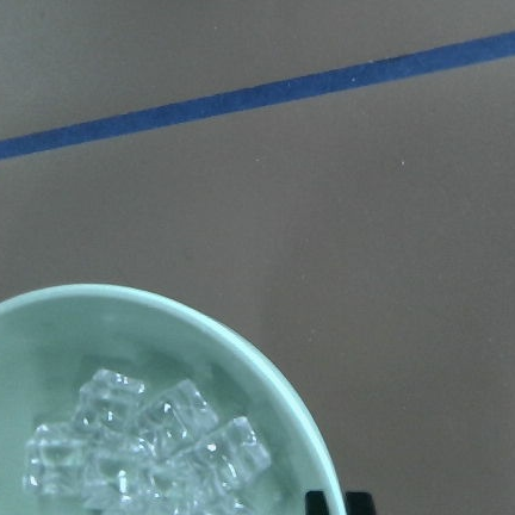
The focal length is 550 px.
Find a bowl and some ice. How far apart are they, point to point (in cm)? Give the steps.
Bowl: pixel (6, 374), depth ≈ 19.5 cm
Ice: pixel (112, 396), depth ≈ 19.9 cm
Difference across the image ≈ 3.8 cm
Depth difference = 19.9 - 19.5 = 0.4 cm
Straight-line distance = √(difference across the image² + depth difference²) = √(3.8² + 0.4²) = 3.8 cm
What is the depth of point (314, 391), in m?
0.235
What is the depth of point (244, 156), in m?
0.250
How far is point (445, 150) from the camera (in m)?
0.227
